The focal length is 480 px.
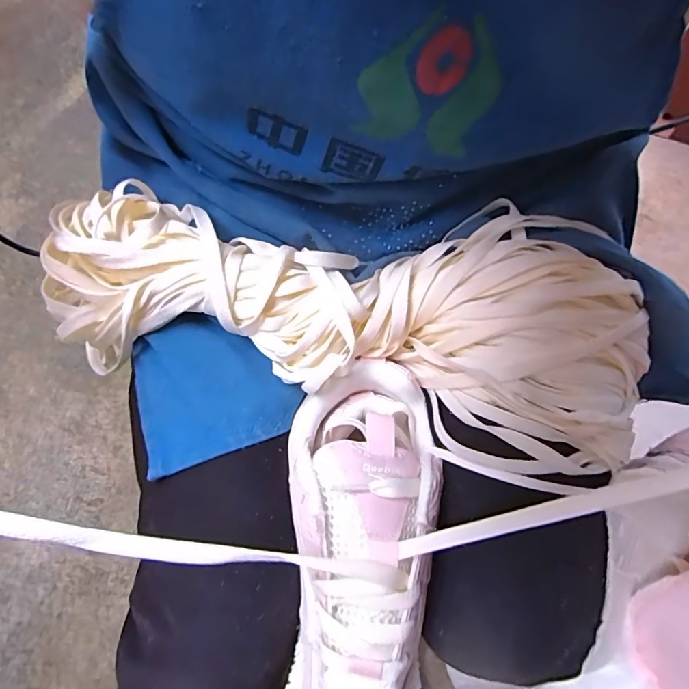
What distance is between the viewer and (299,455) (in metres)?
0.254

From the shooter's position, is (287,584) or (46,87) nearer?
(287,584)

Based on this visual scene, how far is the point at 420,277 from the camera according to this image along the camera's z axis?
0.280 m

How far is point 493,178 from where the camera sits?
27.9 cm

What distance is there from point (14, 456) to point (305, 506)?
605mm

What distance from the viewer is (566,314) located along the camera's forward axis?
0.260 m

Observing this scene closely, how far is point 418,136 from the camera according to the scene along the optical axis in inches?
8.68

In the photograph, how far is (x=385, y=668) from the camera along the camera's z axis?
21.5 centimetres

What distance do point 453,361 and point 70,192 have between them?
0.852 meters

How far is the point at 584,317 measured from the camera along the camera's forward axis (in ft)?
0.863

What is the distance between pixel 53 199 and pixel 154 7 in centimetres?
81.9

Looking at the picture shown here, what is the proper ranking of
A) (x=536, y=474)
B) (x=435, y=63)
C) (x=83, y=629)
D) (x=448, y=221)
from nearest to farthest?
(x=435, y=63) < (x=536, y=474) < (x=448, y=221) < (x=83, y=629)

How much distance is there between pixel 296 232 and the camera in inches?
11.46

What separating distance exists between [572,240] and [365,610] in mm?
229

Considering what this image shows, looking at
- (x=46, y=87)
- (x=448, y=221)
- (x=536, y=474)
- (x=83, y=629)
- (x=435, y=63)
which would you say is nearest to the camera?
(x=435, y=63)

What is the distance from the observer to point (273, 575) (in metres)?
0.252

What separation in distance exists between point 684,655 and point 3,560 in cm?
72.1

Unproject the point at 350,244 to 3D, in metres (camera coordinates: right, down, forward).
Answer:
(0.004, -0.063, 0.302)

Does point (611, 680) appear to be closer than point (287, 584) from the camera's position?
No

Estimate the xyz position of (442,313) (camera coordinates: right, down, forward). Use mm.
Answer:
(57, -18, 274)

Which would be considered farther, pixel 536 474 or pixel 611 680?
pixel 611 680

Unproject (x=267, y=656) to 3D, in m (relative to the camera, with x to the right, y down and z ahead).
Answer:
(-0.041, 0.166, 0.253)

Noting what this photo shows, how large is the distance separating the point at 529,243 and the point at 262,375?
17.0 centimetres
